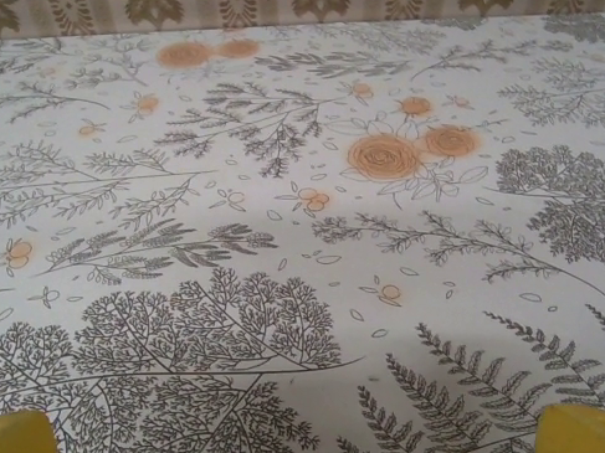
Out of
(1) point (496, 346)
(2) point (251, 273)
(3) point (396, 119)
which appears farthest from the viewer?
(3) point (396, 119)

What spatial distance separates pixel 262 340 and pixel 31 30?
1.266 feet

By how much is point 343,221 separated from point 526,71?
0.194 m

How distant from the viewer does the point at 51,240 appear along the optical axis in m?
0.233

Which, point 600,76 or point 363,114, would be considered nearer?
point 363,114

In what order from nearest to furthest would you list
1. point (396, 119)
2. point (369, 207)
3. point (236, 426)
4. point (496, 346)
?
point (236, 426), point (496, 346), point (369, 207), point (396, 119)

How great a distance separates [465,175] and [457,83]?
9.5cm

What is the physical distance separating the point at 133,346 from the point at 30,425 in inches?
4.32

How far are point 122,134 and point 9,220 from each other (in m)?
0.083

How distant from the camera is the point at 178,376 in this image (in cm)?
18.2

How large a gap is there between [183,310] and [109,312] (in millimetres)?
32

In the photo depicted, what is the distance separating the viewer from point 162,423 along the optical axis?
0.169 meters

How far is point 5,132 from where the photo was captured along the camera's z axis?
0.297 metres

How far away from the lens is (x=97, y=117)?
1.003 feet

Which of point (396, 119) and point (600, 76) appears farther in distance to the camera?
point (600, 76)

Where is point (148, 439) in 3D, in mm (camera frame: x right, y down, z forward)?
(-54, 75, 165)

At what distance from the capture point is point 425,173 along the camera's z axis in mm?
262

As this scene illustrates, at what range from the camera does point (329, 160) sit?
27.2cm

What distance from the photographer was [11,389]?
17.9cm

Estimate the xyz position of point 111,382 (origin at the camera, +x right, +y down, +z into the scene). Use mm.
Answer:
(-73, 60, 180)

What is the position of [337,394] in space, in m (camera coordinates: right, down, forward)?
(0.013, 0.062, 0.177)

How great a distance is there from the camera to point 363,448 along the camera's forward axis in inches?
6.40
